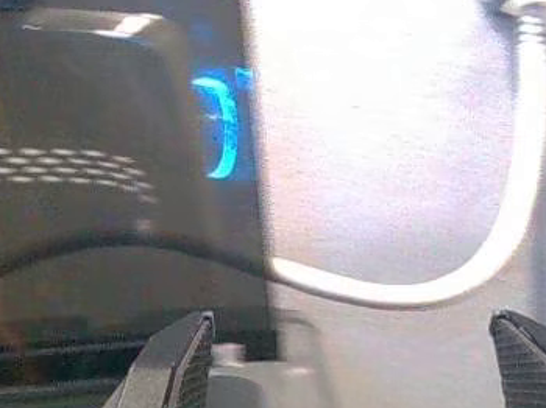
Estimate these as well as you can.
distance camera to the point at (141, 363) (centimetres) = 8.6
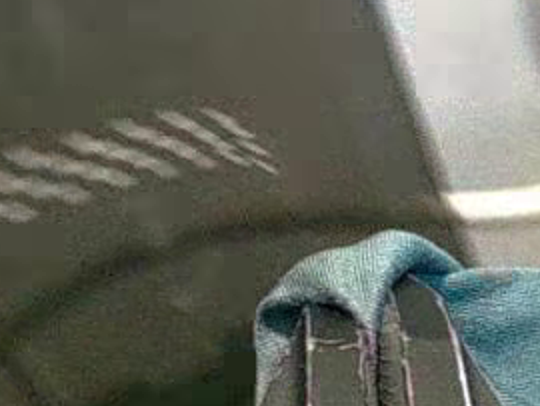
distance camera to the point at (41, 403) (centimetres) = 33.6
